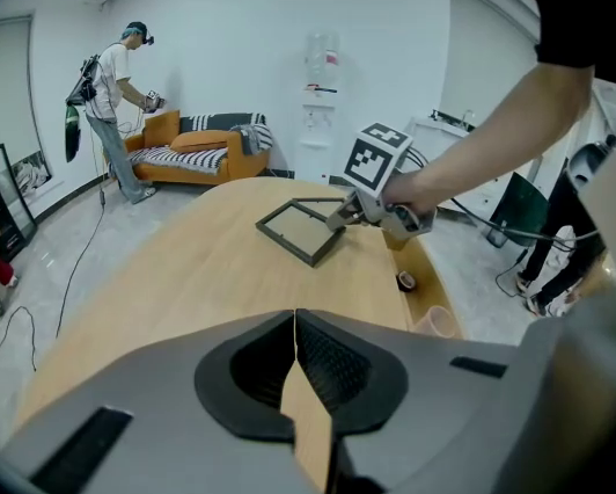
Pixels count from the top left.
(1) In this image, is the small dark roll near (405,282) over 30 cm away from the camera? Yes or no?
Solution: yes
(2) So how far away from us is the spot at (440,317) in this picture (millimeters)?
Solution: It's about 307 mm away.
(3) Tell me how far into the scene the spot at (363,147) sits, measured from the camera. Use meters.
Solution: That's 0.191 m.
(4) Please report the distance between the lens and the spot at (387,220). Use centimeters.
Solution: It's about 25.2 cm away.
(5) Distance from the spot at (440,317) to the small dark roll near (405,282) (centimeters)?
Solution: Around 13.4 cm.
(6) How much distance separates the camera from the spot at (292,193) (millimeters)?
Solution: Somewhere near 495 mm.
